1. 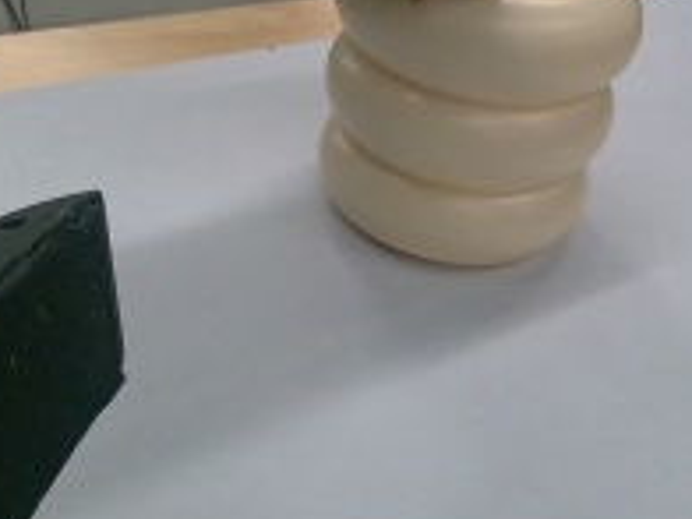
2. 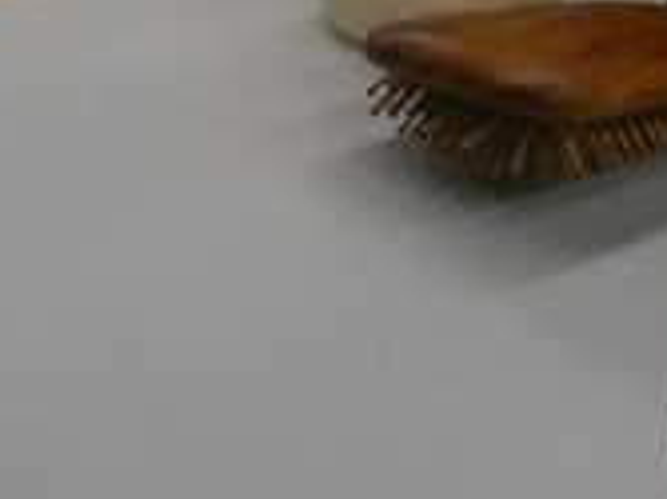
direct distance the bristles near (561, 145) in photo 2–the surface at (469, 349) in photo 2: 7 cm
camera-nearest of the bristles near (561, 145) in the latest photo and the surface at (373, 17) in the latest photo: the bristles near (561, 145) in the latest photo
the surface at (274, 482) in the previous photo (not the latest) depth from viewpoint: 20 cm
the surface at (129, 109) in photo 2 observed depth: 32 cm
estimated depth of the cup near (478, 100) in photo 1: 23 cm
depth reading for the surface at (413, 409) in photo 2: 20 cm
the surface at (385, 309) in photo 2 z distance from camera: 23 cm
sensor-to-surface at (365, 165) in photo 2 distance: 30 cm
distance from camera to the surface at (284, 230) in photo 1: 28 cm
